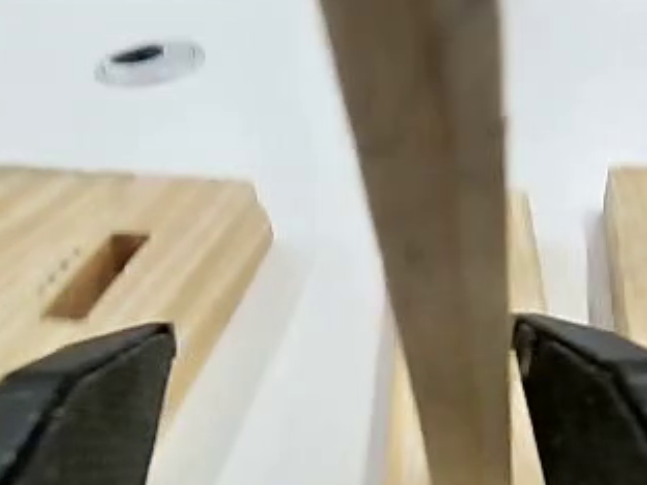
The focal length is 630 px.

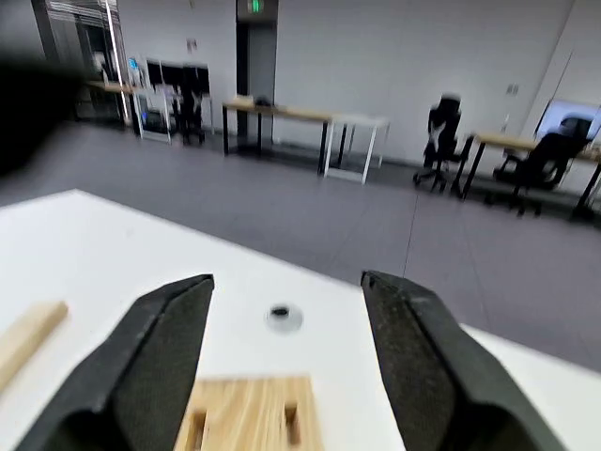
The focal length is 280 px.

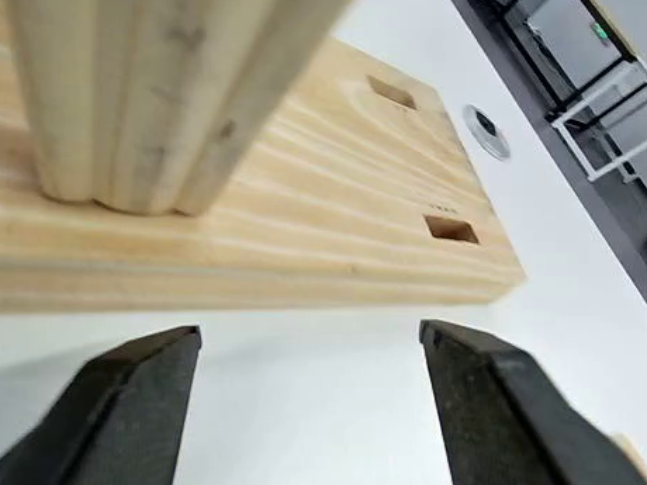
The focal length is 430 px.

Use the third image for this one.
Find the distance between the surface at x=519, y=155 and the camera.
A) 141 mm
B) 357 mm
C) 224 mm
B) 357 mm
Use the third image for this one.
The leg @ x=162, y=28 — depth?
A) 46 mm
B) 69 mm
B) 69 mm
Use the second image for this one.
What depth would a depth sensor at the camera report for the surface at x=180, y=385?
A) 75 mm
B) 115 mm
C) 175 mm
A) 75 mm
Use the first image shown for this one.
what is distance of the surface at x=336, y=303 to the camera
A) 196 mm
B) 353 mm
A) 196 mm
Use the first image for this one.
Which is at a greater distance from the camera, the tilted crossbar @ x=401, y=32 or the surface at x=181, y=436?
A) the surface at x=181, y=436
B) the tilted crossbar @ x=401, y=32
A) the surface at x=181, y=436
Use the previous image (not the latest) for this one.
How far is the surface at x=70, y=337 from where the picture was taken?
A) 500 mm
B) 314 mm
B) 314 mm
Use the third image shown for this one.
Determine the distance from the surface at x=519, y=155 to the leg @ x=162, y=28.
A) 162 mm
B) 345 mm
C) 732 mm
B) 345 mm
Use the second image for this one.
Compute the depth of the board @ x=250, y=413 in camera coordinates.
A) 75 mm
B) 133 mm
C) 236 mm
C) 236 mm
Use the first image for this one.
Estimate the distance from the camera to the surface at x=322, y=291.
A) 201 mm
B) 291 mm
A) 201 mm
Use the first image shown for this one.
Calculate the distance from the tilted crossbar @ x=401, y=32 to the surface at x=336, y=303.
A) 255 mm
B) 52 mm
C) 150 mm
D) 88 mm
C) 150 mm
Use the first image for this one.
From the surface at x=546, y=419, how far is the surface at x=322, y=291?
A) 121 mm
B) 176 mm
A) 121 mm
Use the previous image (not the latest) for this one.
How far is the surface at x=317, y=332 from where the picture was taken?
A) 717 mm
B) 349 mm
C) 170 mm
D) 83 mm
B) 349 mm
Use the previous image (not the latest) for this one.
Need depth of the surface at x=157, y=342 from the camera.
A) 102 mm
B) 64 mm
B) 64 mm
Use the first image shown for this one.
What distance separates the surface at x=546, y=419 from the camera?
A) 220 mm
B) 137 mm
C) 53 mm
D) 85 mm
D) 85 mm
